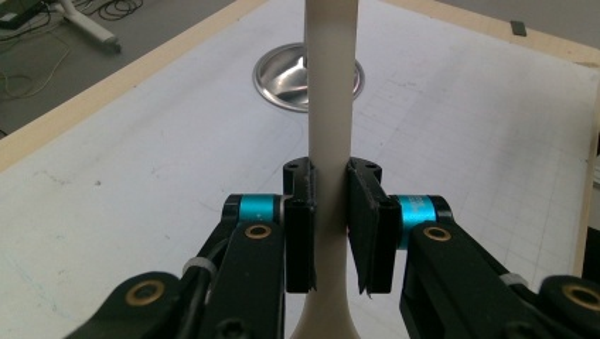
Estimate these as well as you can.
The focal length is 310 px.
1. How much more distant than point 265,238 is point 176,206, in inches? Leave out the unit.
9.0
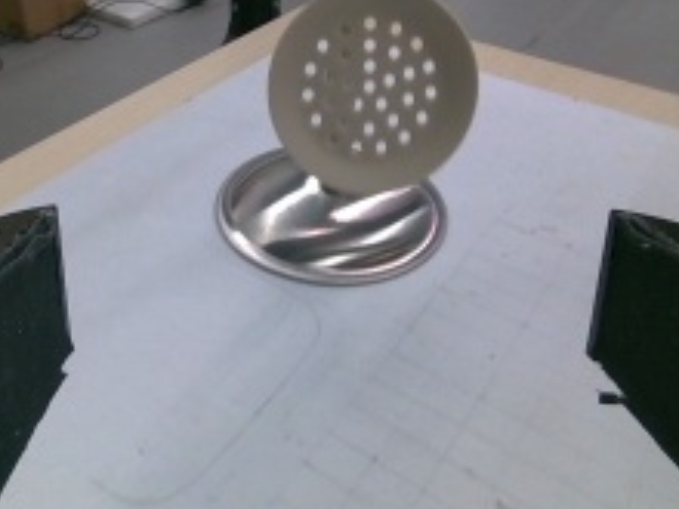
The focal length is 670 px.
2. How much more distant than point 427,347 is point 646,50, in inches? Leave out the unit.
71.7
